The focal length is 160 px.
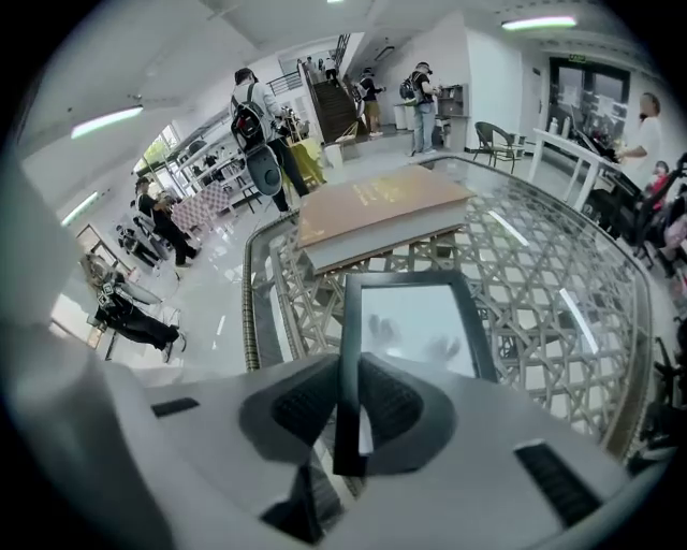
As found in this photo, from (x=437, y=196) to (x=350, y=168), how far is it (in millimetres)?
3018

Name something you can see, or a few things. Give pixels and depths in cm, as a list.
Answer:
- book [376, 210]: 17.5 cm

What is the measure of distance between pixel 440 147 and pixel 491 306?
384.5cm

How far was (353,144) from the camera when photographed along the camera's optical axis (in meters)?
2.77

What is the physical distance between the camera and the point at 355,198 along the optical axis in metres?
0.20

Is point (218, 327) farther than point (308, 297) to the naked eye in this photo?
Yes

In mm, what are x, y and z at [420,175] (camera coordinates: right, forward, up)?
(107, 215, 149)

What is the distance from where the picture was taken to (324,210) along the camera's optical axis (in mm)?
202

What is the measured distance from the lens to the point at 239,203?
2924 mm

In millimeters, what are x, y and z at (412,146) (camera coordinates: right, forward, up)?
(1342, 2839, 2732)

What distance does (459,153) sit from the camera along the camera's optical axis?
87.53 inches

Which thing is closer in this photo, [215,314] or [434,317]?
[434,317]

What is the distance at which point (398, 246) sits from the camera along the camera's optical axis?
0.20m

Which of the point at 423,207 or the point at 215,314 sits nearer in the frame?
the point at 423,207

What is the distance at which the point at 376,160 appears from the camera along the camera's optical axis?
259.9cm

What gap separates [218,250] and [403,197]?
2.57 meters

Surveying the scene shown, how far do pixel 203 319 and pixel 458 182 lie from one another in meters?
1.88

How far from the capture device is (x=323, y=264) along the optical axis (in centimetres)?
19.4
